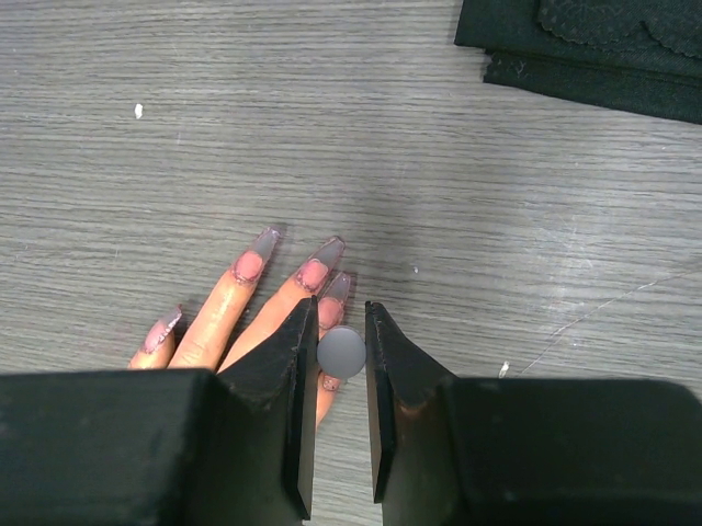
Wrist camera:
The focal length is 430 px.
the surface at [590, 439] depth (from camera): 31 mm
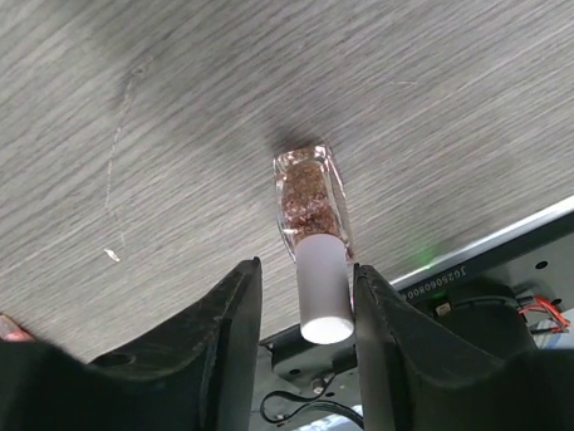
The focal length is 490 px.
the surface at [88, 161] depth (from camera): 172 mm
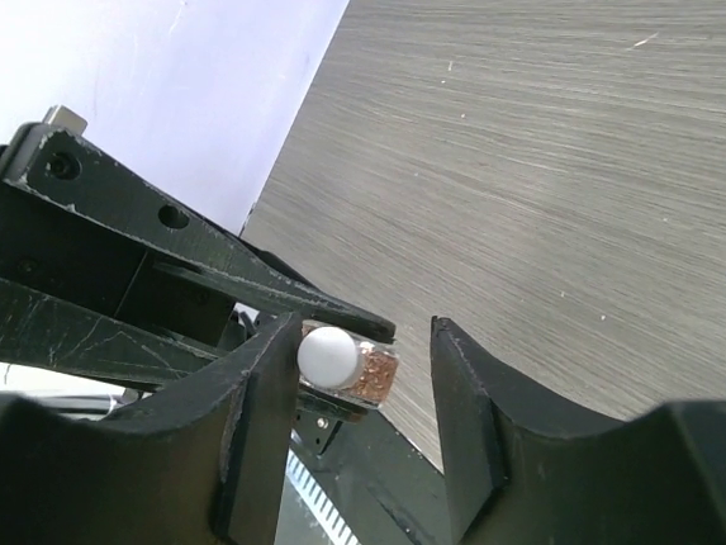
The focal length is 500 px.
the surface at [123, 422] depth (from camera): 68 mm
